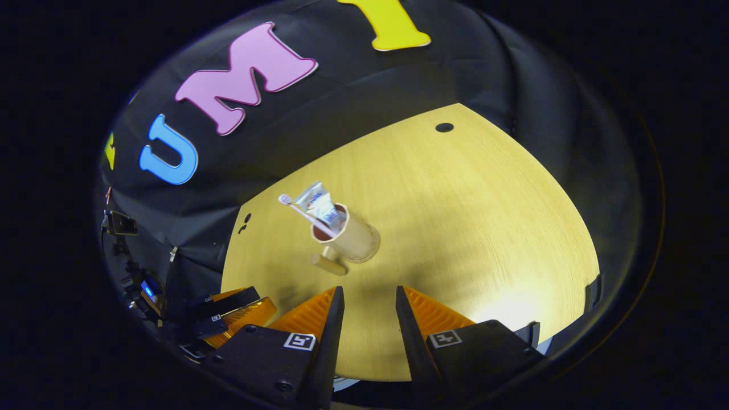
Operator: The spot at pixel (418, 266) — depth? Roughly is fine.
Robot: Roughly 12 inches
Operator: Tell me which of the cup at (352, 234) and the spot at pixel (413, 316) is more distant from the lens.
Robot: The cup at (352, 234)
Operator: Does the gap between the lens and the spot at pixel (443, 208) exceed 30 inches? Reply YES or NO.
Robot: NO
